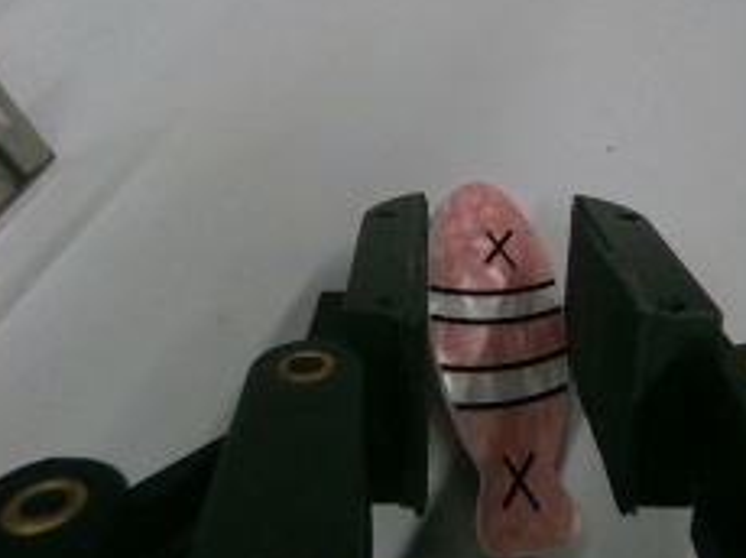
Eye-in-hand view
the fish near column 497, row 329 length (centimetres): 5.0
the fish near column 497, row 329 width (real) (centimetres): 1.6
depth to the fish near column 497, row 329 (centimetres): 9.2
